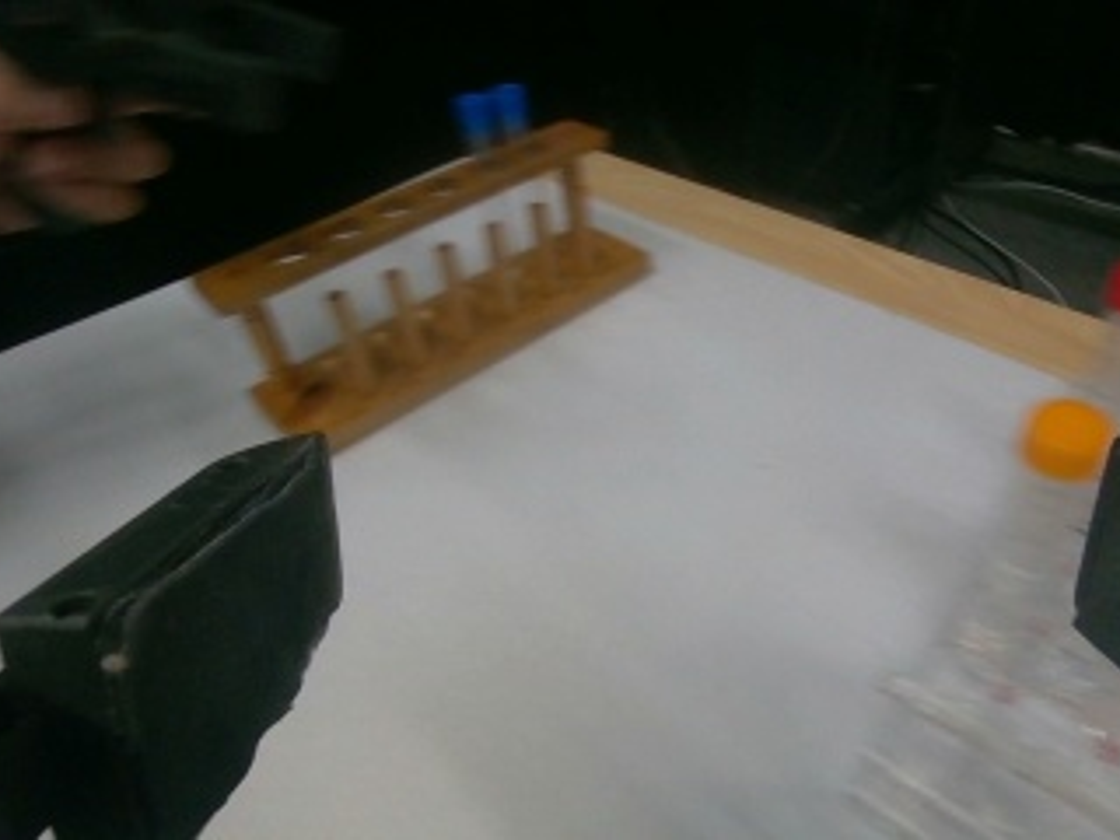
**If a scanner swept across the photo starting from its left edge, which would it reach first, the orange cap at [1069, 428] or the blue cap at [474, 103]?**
The blue cap

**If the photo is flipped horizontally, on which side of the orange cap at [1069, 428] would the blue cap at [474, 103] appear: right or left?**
Right

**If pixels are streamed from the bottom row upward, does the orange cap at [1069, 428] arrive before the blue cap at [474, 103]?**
Yes

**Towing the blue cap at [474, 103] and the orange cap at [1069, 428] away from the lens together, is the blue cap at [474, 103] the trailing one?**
No

